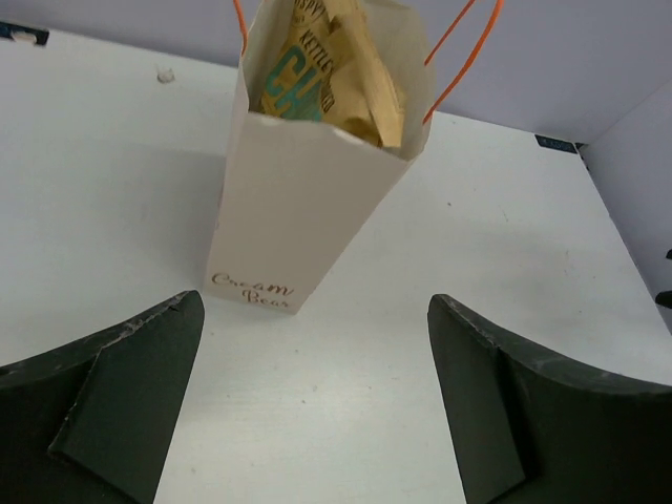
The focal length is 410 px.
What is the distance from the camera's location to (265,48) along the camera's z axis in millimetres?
332

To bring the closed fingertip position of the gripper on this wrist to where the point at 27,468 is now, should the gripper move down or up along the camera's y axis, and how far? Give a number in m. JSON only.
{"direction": "down", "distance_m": 0.018}

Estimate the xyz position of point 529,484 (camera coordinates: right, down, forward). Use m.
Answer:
(0.038, 0.043, 0.076)

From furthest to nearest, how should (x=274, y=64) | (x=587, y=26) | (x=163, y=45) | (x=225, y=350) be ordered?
(x=587, y=26) > (x=163, y=45) > (x=225, y=350) > (x=274, y=64)

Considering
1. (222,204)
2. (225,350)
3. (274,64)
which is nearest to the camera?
(222,204)

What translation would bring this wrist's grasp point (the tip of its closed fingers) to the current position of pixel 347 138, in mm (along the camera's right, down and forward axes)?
(17, -90, 108)

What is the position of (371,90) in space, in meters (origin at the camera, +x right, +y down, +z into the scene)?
(0.030, -0.116, 0.288)

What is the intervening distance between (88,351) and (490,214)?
2.248 ft

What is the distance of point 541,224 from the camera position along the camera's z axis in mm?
719

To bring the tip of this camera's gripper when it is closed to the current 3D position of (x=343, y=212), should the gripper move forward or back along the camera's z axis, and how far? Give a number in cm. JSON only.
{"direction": "forward", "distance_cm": 16.1}

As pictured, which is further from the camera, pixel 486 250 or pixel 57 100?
pixel 486 250

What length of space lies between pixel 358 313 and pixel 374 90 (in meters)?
0.294

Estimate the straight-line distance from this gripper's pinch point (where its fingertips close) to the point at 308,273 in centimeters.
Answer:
24.4

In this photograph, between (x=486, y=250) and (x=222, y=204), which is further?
(x=486, y=250)

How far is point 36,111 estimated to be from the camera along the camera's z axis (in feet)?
1.634

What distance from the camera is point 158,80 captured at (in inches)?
23.05

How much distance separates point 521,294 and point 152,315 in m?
0.614

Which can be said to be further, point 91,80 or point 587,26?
point 587,26

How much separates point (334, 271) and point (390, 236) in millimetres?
110

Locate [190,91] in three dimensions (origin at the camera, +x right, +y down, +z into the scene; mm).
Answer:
(-200, -239, 596)

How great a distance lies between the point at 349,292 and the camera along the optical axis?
0.524m

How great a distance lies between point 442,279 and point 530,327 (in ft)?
0.497

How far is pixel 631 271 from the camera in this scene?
74.3 cm

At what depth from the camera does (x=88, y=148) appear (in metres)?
0.499

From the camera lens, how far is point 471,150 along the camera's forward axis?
754 mm

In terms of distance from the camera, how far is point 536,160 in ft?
2.652

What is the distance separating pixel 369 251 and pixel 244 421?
0.270 meters
